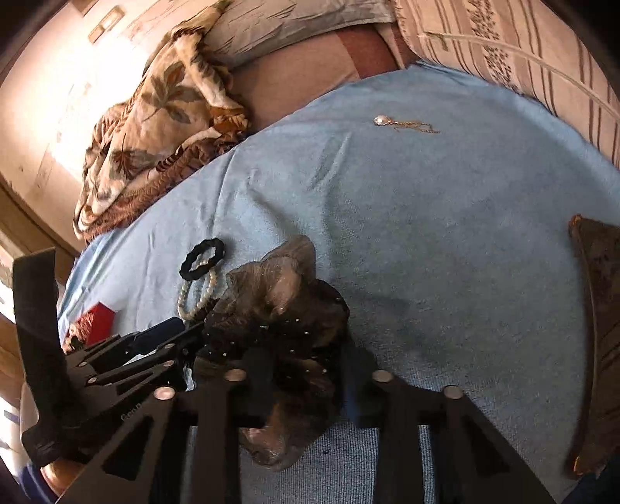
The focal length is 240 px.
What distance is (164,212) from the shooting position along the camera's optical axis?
408 mm

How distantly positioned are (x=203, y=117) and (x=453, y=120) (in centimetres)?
47.1

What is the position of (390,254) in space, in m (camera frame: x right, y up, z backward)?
(0.053, 0.009, -0.146)

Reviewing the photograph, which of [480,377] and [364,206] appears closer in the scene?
[480,377]

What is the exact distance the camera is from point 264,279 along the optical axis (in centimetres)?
12.2

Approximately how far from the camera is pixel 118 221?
533 mm

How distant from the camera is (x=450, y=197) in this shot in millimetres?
146

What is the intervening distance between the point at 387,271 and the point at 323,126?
0.832 ft

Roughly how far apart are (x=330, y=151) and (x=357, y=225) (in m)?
0.13

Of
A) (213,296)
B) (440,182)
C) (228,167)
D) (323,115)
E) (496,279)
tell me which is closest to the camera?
(496,279)

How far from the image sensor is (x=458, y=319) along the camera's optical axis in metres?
0.10

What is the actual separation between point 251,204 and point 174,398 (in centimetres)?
22.7

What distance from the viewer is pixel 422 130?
20.1cm

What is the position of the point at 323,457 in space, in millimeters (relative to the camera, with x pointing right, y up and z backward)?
(9, -98, -94)

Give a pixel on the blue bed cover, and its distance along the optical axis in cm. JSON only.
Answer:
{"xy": [446, 240], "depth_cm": 13.1}

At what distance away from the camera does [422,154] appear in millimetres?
182

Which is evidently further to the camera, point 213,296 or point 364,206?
point 213,296

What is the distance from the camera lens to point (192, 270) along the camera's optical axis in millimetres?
227
